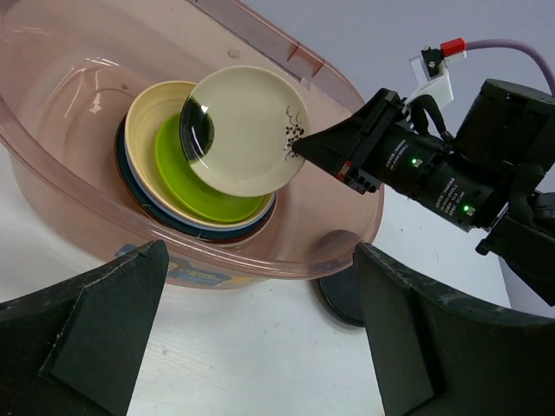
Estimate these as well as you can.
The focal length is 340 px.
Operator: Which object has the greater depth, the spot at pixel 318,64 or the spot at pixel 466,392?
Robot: The spot at pixel 318,64.
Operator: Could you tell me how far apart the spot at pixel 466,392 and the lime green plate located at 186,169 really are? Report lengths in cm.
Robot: Approx. 35.9 centimetres.
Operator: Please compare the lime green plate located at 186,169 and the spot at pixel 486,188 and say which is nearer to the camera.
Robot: The spot at pixel 486,188.
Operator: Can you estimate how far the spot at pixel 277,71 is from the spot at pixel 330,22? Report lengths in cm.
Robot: Approx. 26.2 centimetres.
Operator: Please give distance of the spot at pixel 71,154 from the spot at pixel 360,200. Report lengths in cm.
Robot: Approx. 33.7 centimetres.
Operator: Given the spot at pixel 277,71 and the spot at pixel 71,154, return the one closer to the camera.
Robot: The spot at pixel 71,154.
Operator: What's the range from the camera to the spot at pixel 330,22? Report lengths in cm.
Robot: Approx. 64.6 centimetres.
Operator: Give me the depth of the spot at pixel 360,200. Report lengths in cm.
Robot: Approx. 41.2 centimetres.
